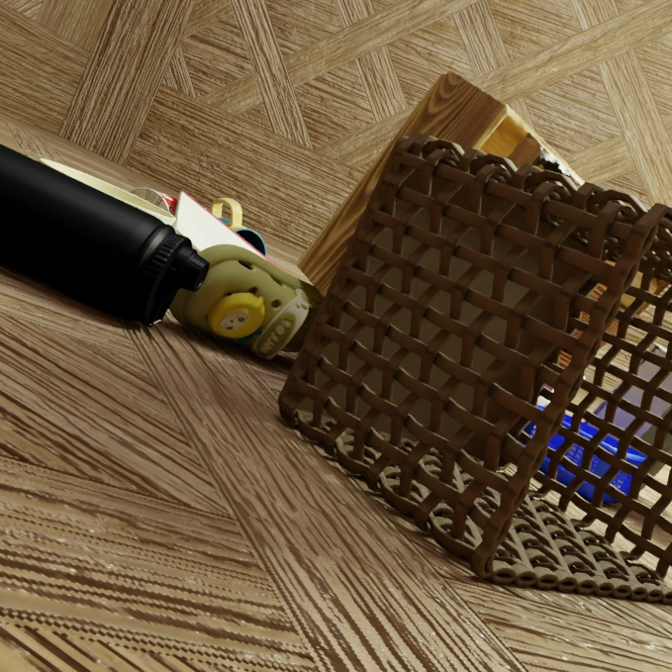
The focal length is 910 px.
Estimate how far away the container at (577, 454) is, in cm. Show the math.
Opposite edges: (525, 426), (630, 486)
True size ≈ 12.3 cm
Size in the image = √((630 − 525)² + (486 − 426)²) = 121 px
Depth = focal length × true size / size in the image = 910 × 12.3 / 121 = 92.5 cm
